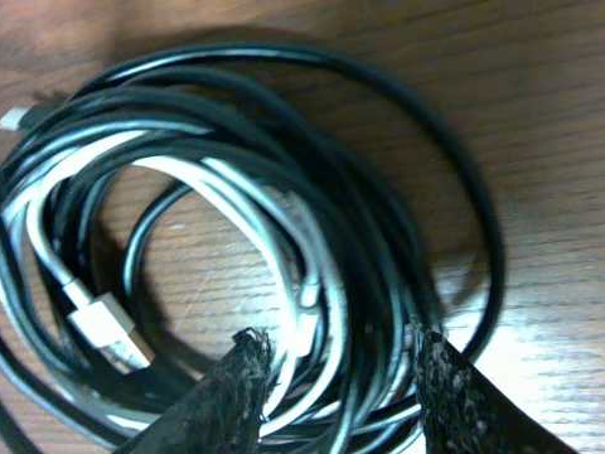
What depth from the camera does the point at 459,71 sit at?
0.10 meters

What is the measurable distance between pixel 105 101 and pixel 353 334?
0.09 metres

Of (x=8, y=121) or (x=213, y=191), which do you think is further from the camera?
(x=8, y=121)

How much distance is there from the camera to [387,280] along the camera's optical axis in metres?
0.10

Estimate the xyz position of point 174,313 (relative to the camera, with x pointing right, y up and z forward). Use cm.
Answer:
(-4.2, -2.9, 13.9)

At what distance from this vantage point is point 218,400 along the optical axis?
0.234 ft

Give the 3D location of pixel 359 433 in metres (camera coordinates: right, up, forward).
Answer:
(0.017, -0.062, 0.122)

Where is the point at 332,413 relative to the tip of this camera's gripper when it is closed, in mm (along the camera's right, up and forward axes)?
(2, -21, 27)

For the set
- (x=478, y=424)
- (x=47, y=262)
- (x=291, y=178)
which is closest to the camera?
(x=478, y=424)

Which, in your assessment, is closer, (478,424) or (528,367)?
(478,424)

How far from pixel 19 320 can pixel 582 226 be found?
158mm

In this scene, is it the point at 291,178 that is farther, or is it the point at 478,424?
the point at 291,178

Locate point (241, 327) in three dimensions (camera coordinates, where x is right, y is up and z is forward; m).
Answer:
(-0.019, -0.032, 0.134)

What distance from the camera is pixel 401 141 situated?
0.351 ft

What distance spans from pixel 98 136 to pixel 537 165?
112 mm

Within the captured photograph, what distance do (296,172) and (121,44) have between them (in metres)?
0.07

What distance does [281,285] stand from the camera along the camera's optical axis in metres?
0.11

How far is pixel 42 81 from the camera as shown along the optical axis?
132mm

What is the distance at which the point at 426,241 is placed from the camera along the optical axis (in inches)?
4.39

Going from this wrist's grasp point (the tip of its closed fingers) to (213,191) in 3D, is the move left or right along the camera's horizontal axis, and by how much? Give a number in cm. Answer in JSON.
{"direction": "left", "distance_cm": 3.0}

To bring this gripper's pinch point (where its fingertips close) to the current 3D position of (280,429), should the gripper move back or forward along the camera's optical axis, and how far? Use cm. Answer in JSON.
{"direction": "forward", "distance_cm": 3.1}

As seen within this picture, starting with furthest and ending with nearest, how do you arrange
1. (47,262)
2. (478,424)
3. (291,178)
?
(47,262) → (291,178) → (478,424)

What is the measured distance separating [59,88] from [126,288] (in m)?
0.07

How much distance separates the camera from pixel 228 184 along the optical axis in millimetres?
105

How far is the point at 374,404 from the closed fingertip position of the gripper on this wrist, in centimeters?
3.0

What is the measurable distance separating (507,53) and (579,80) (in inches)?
0.71

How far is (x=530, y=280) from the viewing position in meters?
0.11
